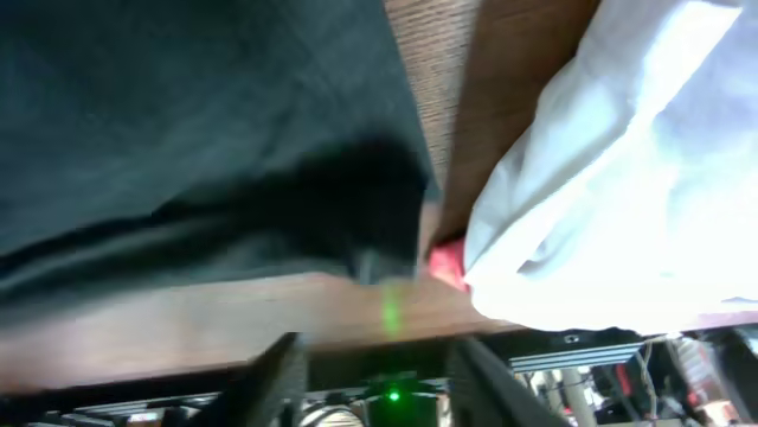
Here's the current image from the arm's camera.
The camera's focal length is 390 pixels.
Query: What horizontal-and-vertical displacement aligns the gripper with the garment at x=178, y=131? [millimetres] No need to be exact.
Result: 56 mm to the left and 47 mm up
